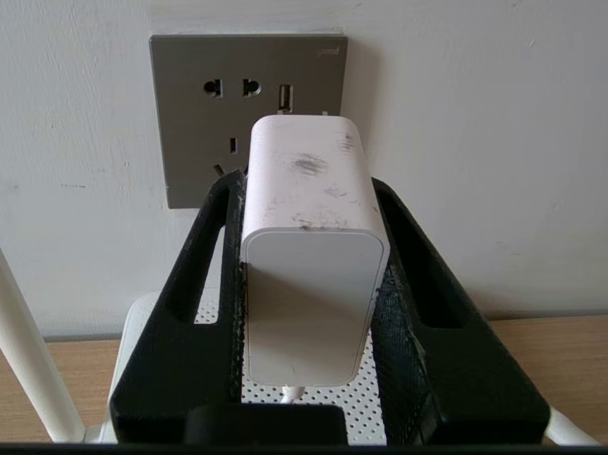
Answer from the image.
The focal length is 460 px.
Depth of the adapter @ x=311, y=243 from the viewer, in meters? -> It's 0.090m away.
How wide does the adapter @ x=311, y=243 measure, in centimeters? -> 3.0cm wide.
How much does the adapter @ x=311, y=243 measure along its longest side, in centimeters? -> It's 7.2cm long.
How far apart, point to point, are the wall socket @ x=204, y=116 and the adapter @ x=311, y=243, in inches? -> It's about 5.3in.
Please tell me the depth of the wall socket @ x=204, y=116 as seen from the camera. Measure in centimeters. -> Approximately 21.1cm.
